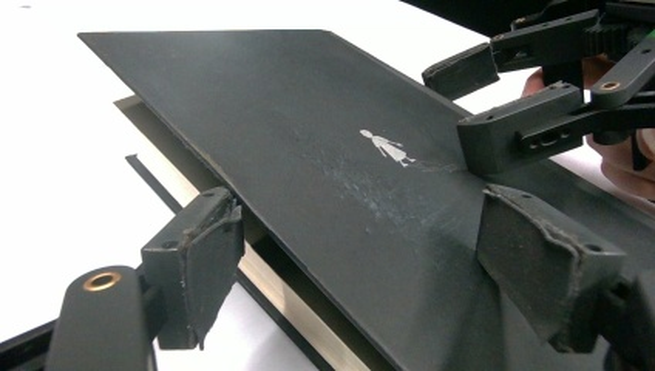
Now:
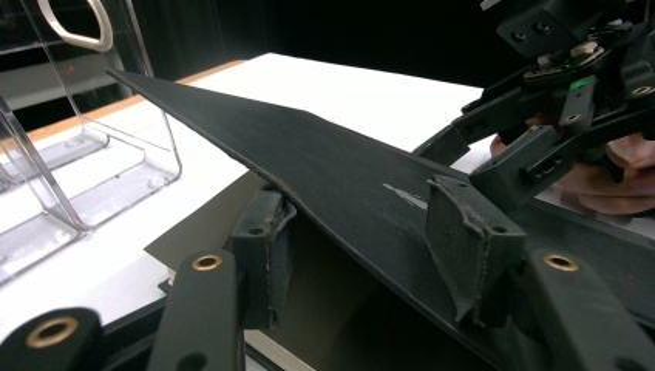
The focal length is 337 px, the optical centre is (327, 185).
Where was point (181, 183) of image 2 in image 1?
hidden
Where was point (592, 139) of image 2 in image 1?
moved
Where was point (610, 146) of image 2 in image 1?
moved
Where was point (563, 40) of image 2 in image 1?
out of view
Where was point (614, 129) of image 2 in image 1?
moved
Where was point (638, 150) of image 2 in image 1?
out of view
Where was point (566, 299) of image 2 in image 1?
on the gripper
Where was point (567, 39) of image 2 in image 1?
out of view
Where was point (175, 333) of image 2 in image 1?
on the gripper
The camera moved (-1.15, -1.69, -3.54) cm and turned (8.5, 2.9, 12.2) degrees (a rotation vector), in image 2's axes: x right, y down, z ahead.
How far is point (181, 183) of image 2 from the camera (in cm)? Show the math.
Same point in image 1: hidden, so can't triangulate
Depth by eye ≈ 31.4 cm
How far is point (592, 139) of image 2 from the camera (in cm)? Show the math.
Same point in image 1: it moved, so can't triangulate
Depth by eye ≈ 18.1 cm
